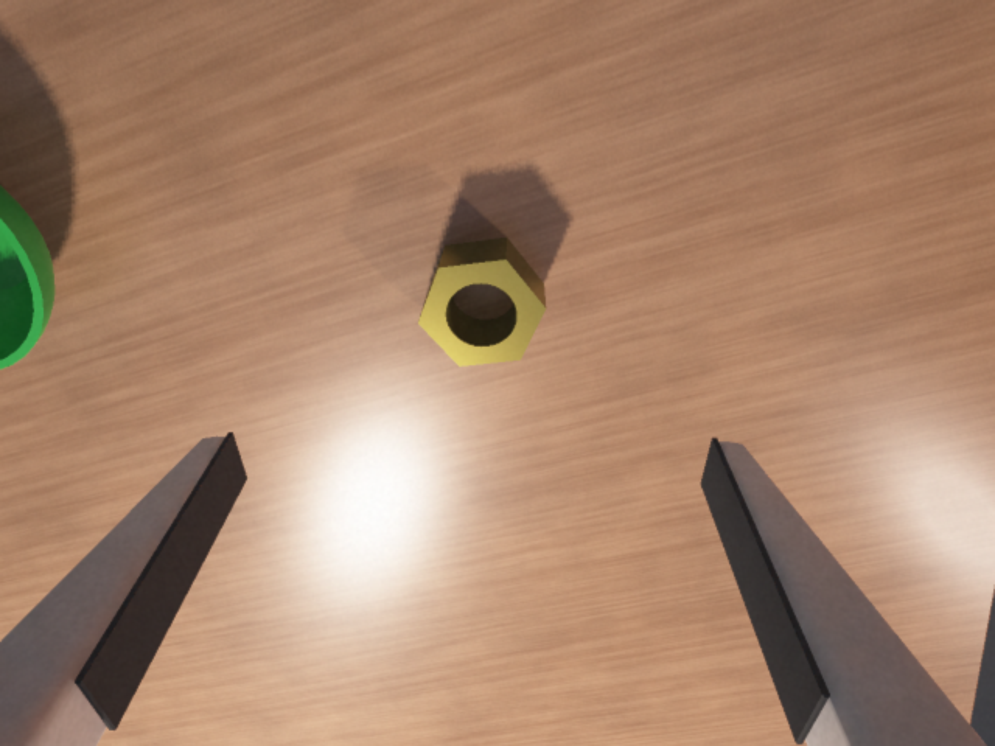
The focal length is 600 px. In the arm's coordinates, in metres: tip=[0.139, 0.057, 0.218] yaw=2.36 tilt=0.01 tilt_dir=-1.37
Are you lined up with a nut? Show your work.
Nut: at (479, 333)
Going straight down, the gripper lands at: (497, 200)
Offset right in the picture: about -0.007 m
Offset up in the picture: about -0.046 m
Picture right, in the arm's axes = (cos(yaw), sin(yaw)) = (cos(2.36), sin(2.36)) = (-0.710, 0.704)
Picture up, in the arm's axes = (-sin(yaw), cos(yaw)) = (-0.704, -0.710)
Move = offset right * picture right + offset up * picture up = -0.007 * (-0.710, 0.704) + (-0.046) * (-0.704, -0.710) = (0.037, 0.028) m
Goal = tip + move = (0.139, 0.057) + (0.037, 0.028) = (0.176, 0.085) m
Distance to move = sqrt(0.037^2 + 0.028^2) = 0.046 m
Lined up (within 0.02 m)? 0.046 >= 0.02, so no
